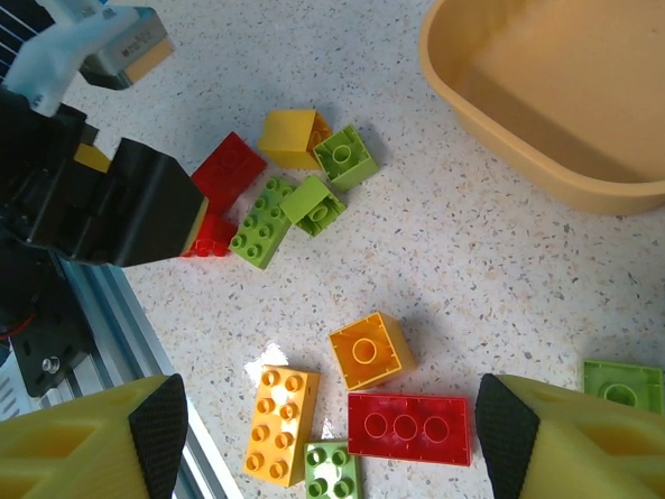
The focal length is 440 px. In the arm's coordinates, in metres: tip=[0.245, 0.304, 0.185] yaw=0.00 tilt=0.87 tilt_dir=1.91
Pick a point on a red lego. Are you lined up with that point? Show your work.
Red lego: pixel (418, 428)
Where the gripper would land if it went straight down: (440, 392)
Error right in the image ≈ -0.013 m
Error up in the image ≈ -0.018 m
Image right, in the arm's axes = (cos(yaw), sin(yaw)) = (cos(0.00), sin(0.00)) = (1.000, 0.000)
Image up, in the arm's axes = (-sin(yaw), cos(yaw)) = (0.000, 1.000)
Move = error right × image right + error up × image up = -0.013 × (1.000, 0.000) + (-0.018) × (0.000, 1.000) = (-0.013, -0.018) m
Target = tip + move = (0.245, 0.304) + (-0.013, -0.018) = (0.232, 0.286) m
Distance to move = √((-0.013)² + (-0.018)²) = 0.022 m
Lined up (within 0.02 m)? 0.022 ≥ 0.02, so no
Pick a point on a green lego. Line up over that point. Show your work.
Green lego: pixel (347, 162)
Where the gripper would land if it went straight down: (440, 392)
Error right in the image ≈ -0.047 m
Error up in the image ≈ 0.143 m
Image right, in the arm's axes = (cos(yaw), sin(yaw)) = (cos(0.00), sin(0.00)) = (1.000, 0.000)
Image up, in the arm's axes = (-sin(yaw), cos(yaw)) = (0.000, 1.000)
Move = error right × image right + error up × image up = -0.047 × (1.000, 0.000) + 0.143 × (0.000, 1.000) = (-0.047, 0.143) m
Target = tip + move = (0.245, 0.304) + (-0.047, 0.143) = (0.198, 0.447) m
Distance to move = √((-0.047)² + 0.143²) = 0.151 m
Lined up before the move (within 0.02 m)? 0.151 ≥ 0.02, so no
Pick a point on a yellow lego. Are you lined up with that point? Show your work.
Yellow lego: pixel (282, 423)
Where the gripper would land if it went straight down: (440, 392)
Error right in the image ≈ -0.094 m
Error up in the image ≈ -0.016 m
Image right, in the arm's axes = (cos(yaw), sin(yaw)) = (cos(0.00), sin(0.00)) = (1.000, 0.000)
Image up, in the arm's axes = (-sin(yaw), cos(yaw)) = (0.000, 1.000)
Move = error right × image right + error up × image up = -0.094 × (1.000, 0.000) + (-0.016) × (0.000, 1.000) = (-0.094, -0.016) m
Target = tip + move = (0.245, 0.304) + (-0.094, -0.016) = (0.151, 0.288) m
Distance to move = √((-0.094)² + (-0.016)²) = 0.095 m
Lined up (within 0.02 m)? 0.095 ≥ 0.02, so no
